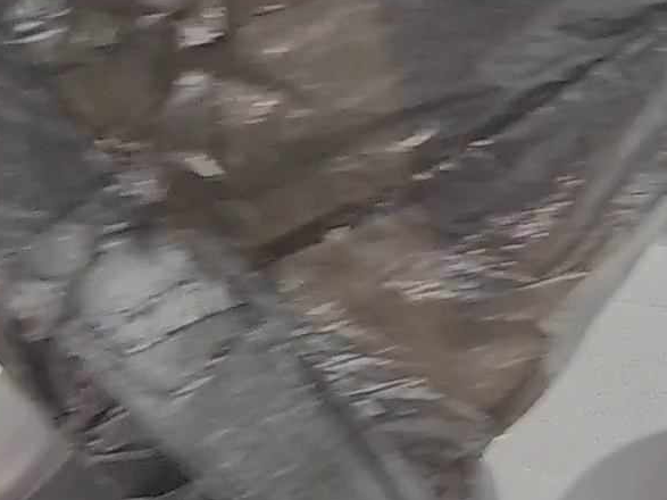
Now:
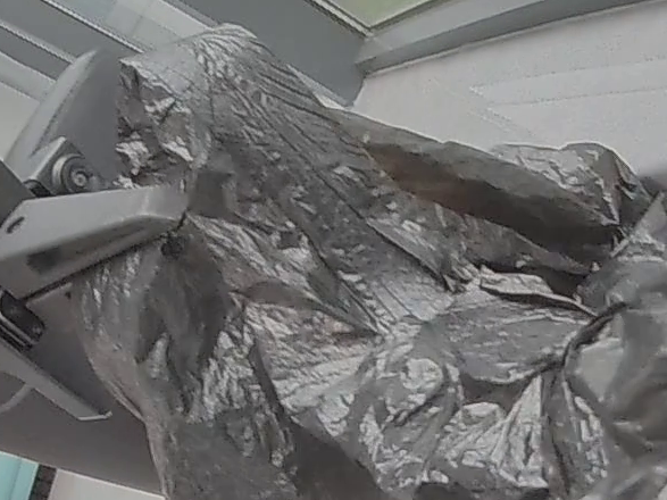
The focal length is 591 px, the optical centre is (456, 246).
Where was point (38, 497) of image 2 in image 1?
out of view
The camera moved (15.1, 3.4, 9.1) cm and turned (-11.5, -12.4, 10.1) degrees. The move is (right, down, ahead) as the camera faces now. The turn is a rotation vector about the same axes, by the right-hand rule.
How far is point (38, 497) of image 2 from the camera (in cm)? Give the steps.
Same point in image 1: out of view, so can't triangulate
Depth by eye ~ 292.1 cm
